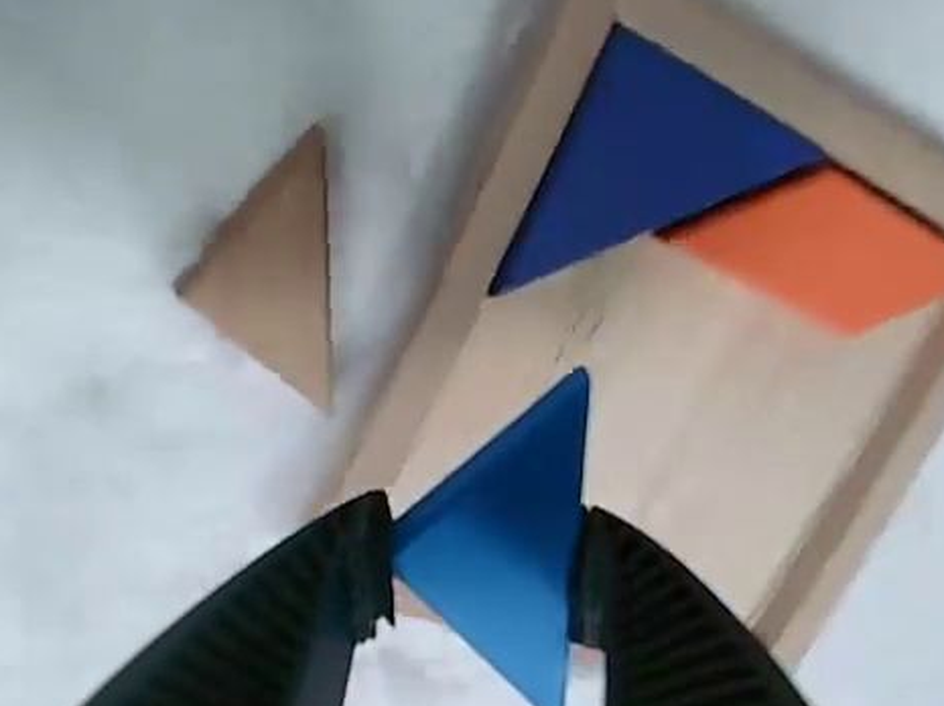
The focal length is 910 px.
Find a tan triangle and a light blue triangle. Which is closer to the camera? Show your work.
Tan triangle: pixel (275, 270), depth ~ 15.4 cm
Light blue triangle: pixel (504, 536), depth ~ 12.2 cm
Compare the depths: 12.2 < 15.4
Answer: light blue triangle
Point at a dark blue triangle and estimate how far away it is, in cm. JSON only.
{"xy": [658, 149], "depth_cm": 16.7}
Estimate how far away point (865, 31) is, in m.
0.170
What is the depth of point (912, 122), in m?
0.182
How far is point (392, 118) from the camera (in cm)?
15.6
